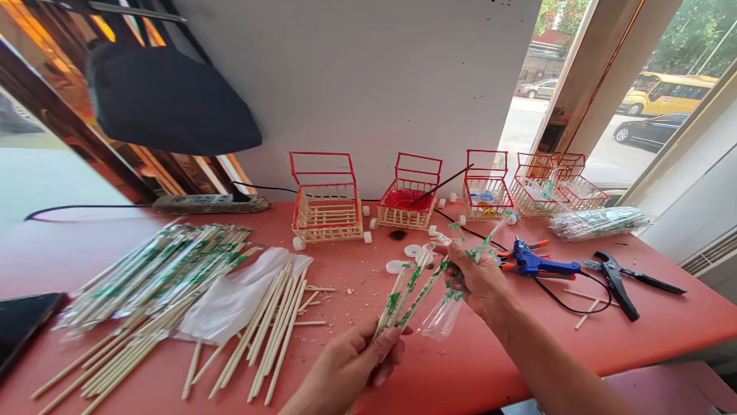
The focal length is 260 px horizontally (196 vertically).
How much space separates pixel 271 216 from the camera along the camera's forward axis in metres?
0.660

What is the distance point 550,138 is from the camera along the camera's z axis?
2.908ft

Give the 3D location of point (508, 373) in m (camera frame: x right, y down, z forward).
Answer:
(0.153, 0.257, 0.241)

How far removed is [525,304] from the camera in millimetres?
338

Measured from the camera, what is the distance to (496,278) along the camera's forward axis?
0.268 meters

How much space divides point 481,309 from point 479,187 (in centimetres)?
40.5

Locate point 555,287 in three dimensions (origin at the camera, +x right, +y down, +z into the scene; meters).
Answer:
(0.313, 0.183, 0.354)

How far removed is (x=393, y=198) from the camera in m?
0.577

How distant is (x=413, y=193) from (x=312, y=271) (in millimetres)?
272

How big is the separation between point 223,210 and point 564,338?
69.9 cm

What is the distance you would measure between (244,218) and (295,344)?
0.384 meters

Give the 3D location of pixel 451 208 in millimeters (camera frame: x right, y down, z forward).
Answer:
(197, -1, 608)

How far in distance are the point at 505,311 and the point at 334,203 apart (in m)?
0.443

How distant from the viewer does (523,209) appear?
1.754 ft

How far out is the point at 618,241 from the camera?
0.436m

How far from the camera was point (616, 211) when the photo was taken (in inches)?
17.63

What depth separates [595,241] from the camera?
17.84 inches
